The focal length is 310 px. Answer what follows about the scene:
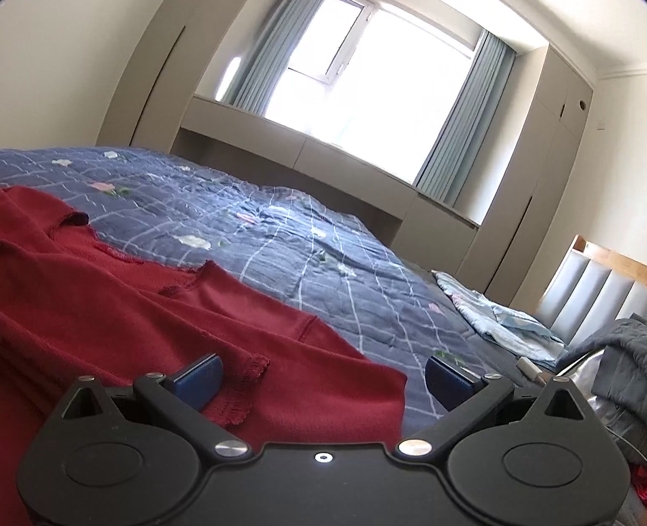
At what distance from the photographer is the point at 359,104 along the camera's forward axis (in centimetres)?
203.0

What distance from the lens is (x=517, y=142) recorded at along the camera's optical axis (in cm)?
160.4

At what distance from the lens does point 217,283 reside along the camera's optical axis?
26.0 centimetres

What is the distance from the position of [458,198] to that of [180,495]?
238.9cm

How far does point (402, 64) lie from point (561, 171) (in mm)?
1387

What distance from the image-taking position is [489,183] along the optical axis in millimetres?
1808

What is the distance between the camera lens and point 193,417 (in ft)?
0.21

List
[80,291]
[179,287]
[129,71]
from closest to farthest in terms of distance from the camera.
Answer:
[80,291], [179,287], [129,71]

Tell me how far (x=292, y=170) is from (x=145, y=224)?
4.736ft

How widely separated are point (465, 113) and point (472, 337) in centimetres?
195.7

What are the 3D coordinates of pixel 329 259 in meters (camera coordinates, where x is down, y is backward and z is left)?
(-0.007, -0.548, -0.011)

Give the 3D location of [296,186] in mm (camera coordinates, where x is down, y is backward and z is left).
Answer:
(-437, -1746, 151)

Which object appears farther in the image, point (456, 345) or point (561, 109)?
point (561, 109)

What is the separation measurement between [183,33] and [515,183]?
7.171ft

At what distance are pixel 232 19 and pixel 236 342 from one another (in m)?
1.88

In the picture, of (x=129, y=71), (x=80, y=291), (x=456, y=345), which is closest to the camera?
(x=80, y=291)

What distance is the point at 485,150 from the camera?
197.1cm

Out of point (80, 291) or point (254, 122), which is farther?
point (254, 122)

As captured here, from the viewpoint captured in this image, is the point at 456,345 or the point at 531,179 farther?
the point at 531,179

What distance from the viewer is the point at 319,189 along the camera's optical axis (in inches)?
68.79

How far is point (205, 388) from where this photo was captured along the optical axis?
11.0 centimetres

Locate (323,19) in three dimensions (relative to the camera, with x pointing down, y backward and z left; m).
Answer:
(-1.880, -1.879, -0.001)

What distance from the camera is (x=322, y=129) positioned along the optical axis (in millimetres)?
2037
